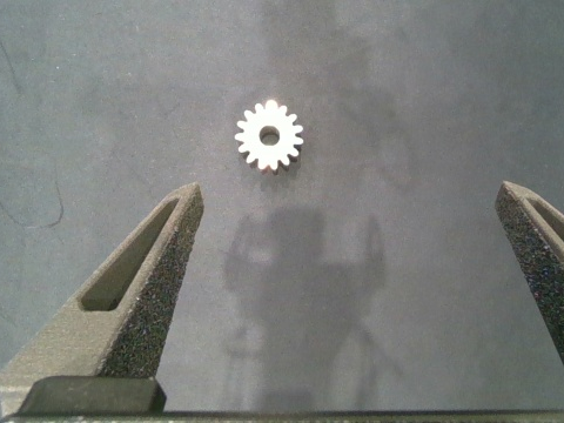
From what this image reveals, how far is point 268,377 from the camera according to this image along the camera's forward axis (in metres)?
0.32

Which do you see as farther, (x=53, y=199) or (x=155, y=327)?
(x=53, y=199)

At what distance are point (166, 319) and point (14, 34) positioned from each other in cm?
31.8

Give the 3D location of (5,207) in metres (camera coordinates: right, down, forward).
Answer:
(-0.213, -0.003, 0.313)

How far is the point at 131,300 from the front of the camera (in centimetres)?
8.2

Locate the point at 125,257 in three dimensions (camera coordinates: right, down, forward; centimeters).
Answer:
(-3.7, 1.1, 9.3)

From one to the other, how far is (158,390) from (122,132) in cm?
28.3

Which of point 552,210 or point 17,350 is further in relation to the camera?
point 17,350

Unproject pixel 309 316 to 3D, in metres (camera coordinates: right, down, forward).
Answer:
(0.024, 0.088, 0.318)

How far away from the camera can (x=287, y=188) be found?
316mm

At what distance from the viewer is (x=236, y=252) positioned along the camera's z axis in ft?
1.04

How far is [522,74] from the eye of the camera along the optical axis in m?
0.32

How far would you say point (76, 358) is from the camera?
0.231 ft

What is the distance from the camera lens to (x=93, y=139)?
313mm

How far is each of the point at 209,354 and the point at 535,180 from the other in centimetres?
31.7

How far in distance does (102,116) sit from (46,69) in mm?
55

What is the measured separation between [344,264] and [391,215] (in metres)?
0.06

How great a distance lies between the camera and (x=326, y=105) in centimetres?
31.5

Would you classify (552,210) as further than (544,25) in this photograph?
No

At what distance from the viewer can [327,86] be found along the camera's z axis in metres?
0.31

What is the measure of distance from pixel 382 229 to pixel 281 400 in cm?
16.6
